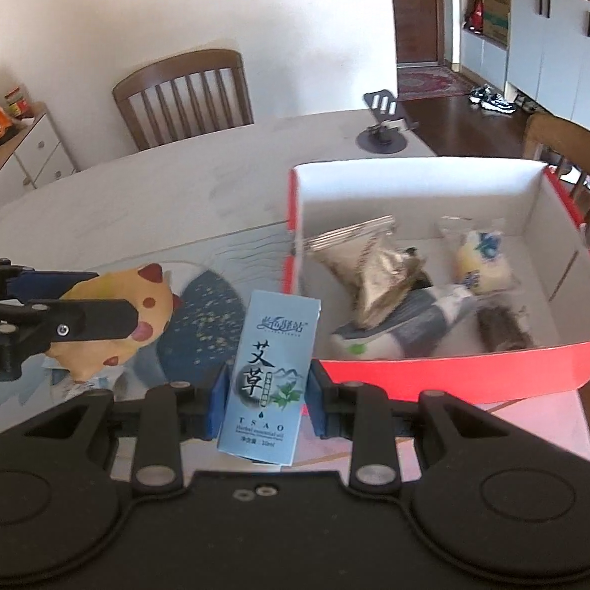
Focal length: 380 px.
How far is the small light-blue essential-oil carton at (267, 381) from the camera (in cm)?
13.6
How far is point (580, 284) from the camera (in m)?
0.239
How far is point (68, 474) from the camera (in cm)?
5.1
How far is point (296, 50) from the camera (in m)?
1.018
